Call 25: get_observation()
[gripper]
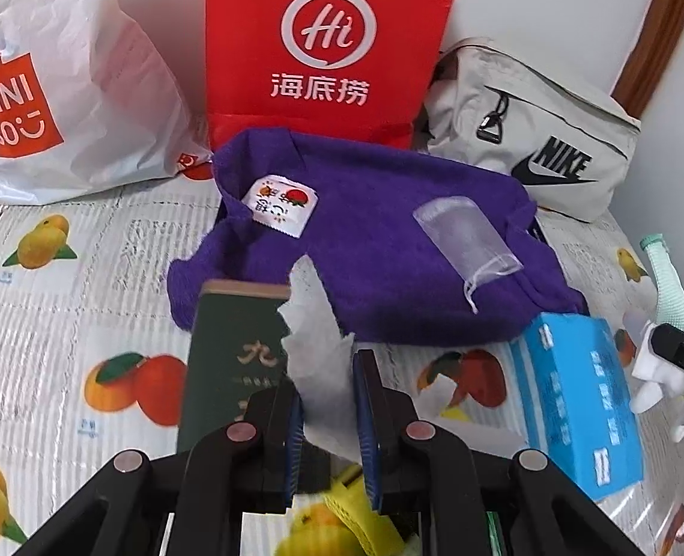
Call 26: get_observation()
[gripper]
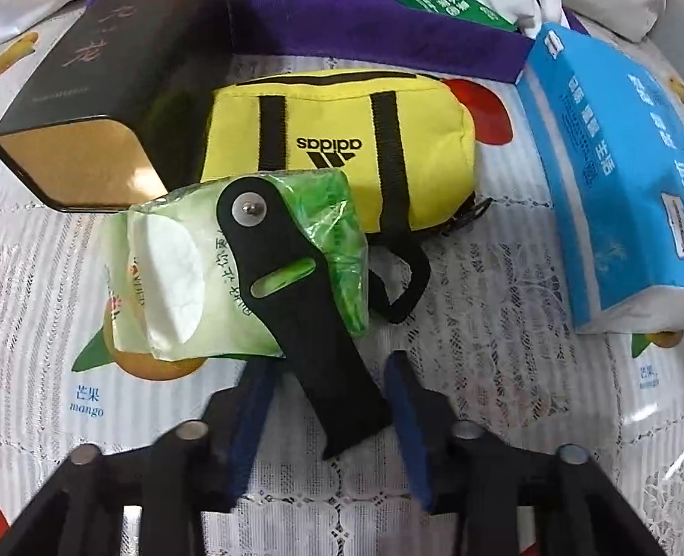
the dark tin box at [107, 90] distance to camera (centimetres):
9.3
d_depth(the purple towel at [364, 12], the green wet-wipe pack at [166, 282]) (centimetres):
5.8
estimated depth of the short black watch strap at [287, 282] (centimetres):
10.5
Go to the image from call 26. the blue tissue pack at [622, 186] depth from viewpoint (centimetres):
10.5
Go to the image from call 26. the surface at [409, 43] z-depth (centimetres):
17.7
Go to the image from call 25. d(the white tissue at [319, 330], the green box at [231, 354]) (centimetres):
9.4
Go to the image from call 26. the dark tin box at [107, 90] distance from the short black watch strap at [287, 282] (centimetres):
9.0
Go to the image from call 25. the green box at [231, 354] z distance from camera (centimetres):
19.0
